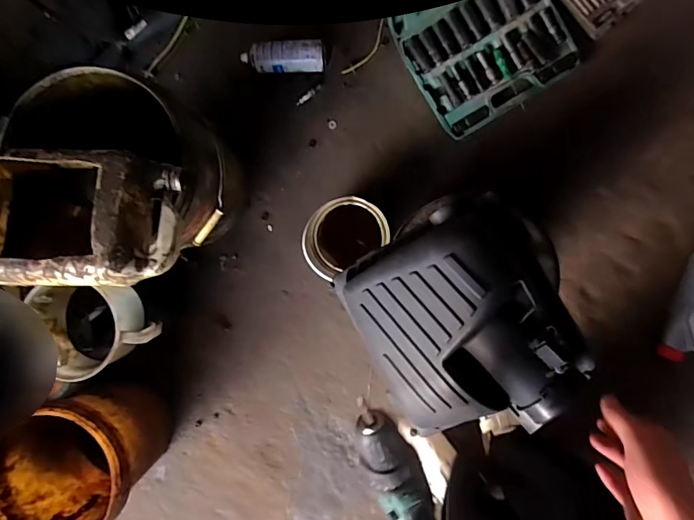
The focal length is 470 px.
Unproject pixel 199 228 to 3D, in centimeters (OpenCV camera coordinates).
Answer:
(-27.9, -6.0, 90.4)

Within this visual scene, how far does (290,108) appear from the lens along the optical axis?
107.9 centimetres

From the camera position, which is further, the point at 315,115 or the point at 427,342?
the point at 315,115

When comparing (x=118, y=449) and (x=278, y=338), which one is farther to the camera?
(x=278, y=338)

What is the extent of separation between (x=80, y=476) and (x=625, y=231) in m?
1.357

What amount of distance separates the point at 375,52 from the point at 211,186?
47.8 centimetres

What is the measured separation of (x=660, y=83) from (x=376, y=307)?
86.2 centimetres

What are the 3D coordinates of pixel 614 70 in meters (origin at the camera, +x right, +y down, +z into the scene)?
(0.567, -0.403, 0.987)

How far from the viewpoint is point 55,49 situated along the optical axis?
3.791 ft

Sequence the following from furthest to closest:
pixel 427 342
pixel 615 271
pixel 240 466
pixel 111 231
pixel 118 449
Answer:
pixel 240 466 > pixel 615 271 > pixel 118 449 > pixel 111 231 > pixel 427 342

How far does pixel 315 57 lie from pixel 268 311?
0.583m

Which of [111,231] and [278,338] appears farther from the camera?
[278,338]

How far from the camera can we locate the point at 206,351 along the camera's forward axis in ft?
3.718

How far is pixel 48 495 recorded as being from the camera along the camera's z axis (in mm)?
1031

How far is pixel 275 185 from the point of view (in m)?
1.109

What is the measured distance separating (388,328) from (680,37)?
3.104 ft

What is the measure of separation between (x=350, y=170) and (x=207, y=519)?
918 mm

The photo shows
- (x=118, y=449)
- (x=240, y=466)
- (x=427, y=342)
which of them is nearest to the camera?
(x=427, y=342)

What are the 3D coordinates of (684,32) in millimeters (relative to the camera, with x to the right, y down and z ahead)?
(710, -479, 976)

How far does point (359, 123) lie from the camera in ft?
3.524

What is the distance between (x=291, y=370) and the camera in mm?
1119

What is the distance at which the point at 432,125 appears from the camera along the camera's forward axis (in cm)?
103.5

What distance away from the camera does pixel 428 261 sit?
51.3 cm
